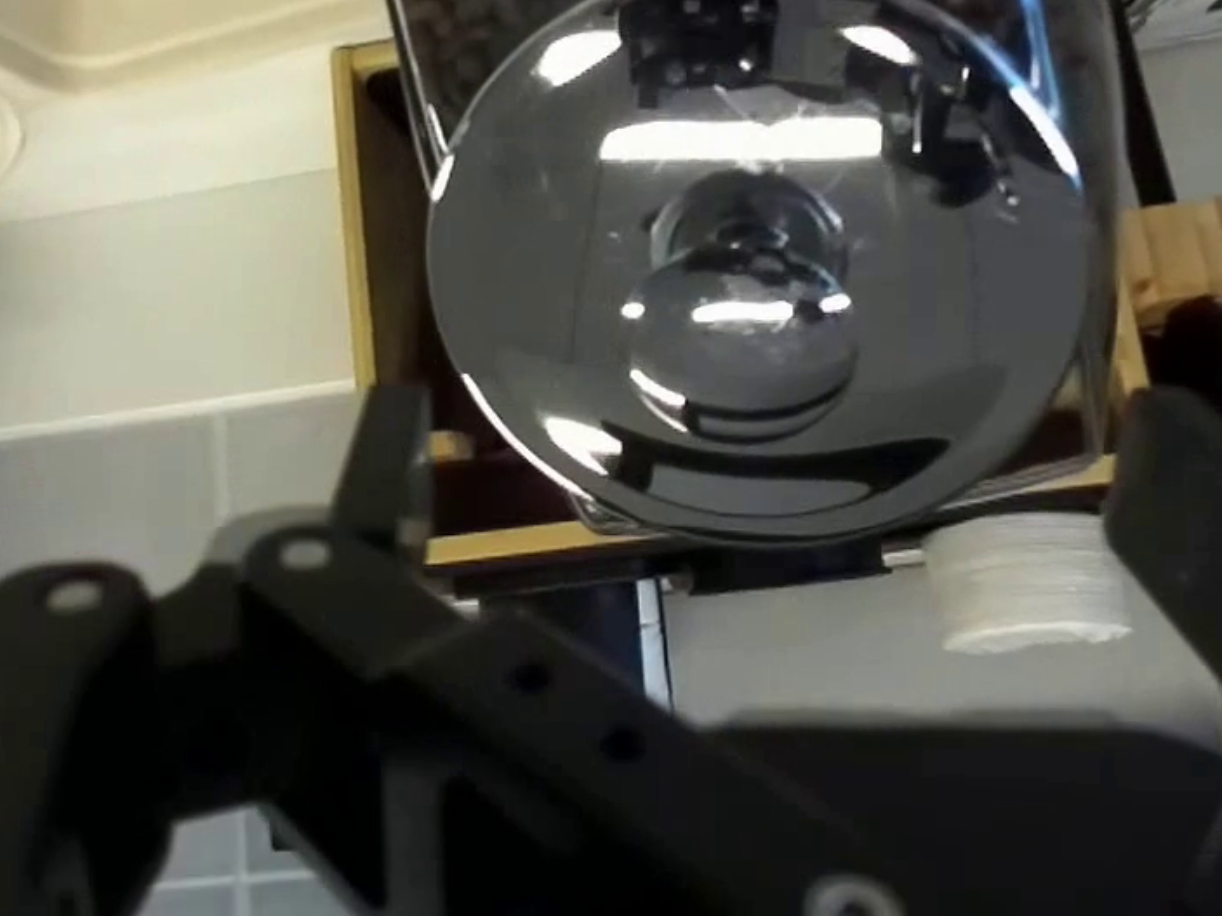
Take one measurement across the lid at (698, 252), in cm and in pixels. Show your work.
True size: about 13.1 cm
Edge pixels: (428, 252), (1097, 252)
Apparent size = 1097 - 428 = 669 px
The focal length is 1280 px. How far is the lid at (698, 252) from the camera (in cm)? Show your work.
Distance = focal length * true size / apparent size = 1280 * 13.1 / 669 = 25.1 cm
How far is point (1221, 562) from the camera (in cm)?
13.6
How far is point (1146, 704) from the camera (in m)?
0.499
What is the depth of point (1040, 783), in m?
0.089
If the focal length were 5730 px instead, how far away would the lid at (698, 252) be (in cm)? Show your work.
Distance = focal length * true size / apparent size = 5730 * 13.1 / 669 = 112.2 cm
